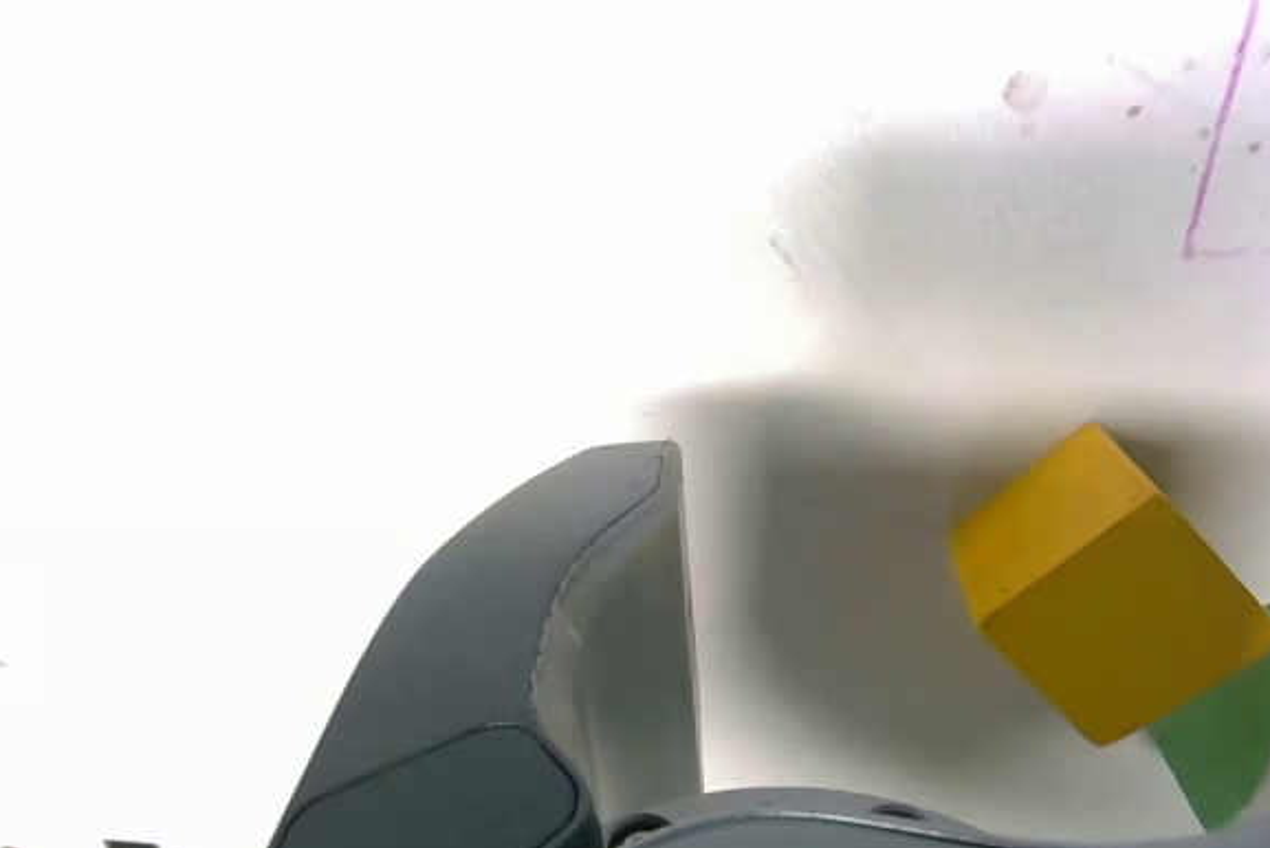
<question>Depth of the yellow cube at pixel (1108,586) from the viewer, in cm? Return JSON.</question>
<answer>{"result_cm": 15.3}</answer>
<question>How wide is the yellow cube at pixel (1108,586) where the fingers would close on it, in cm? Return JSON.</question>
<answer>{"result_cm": 5.3}</answer>
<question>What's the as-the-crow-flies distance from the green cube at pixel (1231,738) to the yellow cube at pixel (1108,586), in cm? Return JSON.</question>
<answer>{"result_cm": 6.3}</answer>
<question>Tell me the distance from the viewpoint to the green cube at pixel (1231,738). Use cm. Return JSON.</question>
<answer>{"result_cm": 18.4}</answer>
